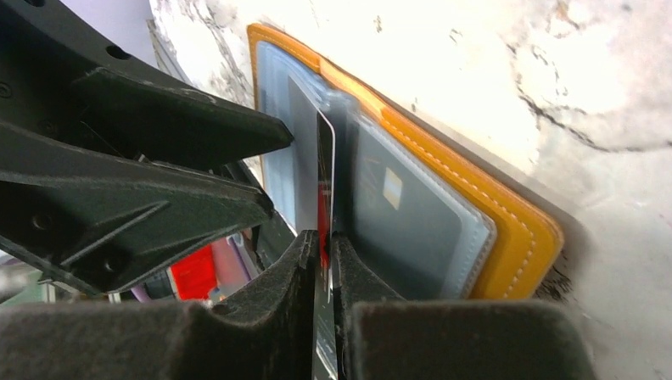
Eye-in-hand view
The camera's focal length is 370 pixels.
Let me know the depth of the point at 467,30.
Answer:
From the viewpoint of this photo, the point at 467,30 is 3.2 inches away.
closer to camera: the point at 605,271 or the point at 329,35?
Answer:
Looking at the point at 605,271 and the point at 329,35, what sits nearer the lens is the point at 605,271.
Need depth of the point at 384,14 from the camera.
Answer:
The distance between the lens and the point at 384,14 is 4.0 inches.
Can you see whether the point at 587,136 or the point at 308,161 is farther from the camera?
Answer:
Ranking the point at 587,136 and the point at 308,161 by depth, the farther comes out as the point at 308,161.
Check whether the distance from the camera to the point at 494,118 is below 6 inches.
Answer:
Yes
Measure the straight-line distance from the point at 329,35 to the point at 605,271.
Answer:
Going straight from the point at 329,35 to the point at 605,271 covers 4.2 inches.
